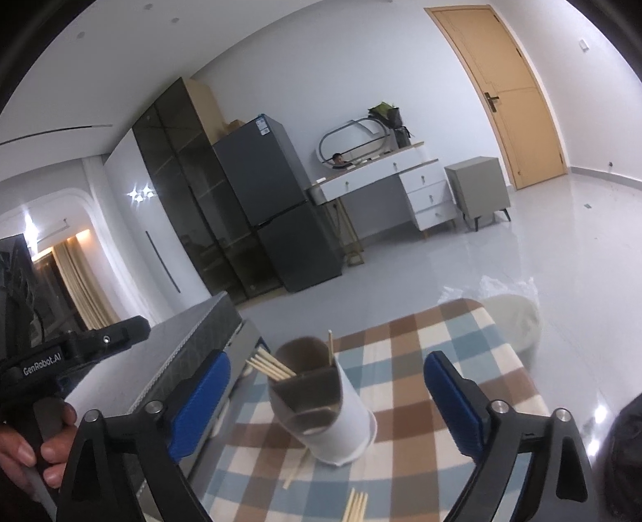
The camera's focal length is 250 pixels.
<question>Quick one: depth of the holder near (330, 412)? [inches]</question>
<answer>10.9 in.</answer>
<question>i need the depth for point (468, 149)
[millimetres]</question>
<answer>1927 mm.</answer>
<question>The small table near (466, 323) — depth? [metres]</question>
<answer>0.448 m.</answer>
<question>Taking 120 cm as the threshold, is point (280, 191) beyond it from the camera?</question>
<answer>Yes.</answer>
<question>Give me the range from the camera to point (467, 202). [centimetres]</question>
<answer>153.6 cm.</answer>
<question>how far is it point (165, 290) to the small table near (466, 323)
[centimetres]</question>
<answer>285.8 cm.</answer>
